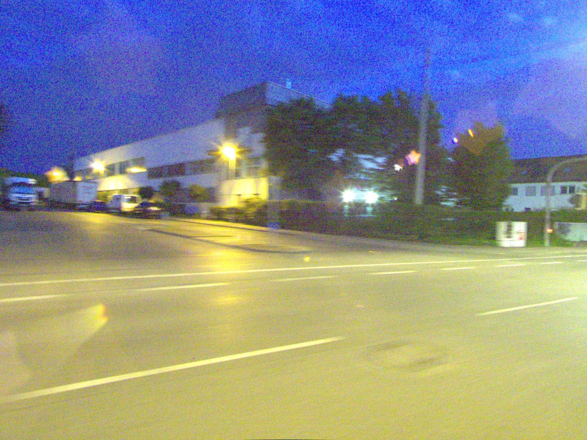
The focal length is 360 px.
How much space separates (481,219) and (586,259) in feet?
18.5

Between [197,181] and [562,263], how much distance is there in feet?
114

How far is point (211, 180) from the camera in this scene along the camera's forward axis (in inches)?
1543

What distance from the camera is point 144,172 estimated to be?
166 ft

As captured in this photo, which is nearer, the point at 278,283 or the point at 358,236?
the point at 278,283

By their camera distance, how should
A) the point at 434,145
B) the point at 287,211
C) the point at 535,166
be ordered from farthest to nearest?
the point at 535,166 > the point at 434,145 > the point at 287,211

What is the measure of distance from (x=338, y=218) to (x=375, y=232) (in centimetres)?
282

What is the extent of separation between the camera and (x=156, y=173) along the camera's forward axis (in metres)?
47.8

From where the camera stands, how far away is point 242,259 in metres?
12.1

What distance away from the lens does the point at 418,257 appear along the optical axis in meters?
14.7

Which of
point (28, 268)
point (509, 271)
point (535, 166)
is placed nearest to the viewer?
point (28, 268)

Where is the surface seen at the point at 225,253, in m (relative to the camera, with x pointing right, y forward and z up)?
(-2.57, 13.47, -1.19)

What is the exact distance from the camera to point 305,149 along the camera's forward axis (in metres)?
33.3

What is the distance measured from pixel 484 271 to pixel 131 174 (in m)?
52.3

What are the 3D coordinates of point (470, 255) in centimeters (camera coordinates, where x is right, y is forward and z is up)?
(816, 1677, -158)

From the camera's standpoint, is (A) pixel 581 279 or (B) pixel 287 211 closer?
(A) pixel 581 279

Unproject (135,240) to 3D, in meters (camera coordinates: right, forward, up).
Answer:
(-6.94, 15.80, -0.88)

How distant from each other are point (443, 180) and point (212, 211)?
70.0 ft

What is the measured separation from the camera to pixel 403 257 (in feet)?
47.0

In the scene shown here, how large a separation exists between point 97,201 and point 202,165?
20890mm

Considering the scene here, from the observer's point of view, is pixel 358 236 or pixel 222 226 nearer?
pixel 358 236

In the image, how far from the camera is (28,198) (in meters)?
39.3

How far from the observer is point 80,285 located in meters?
7.04
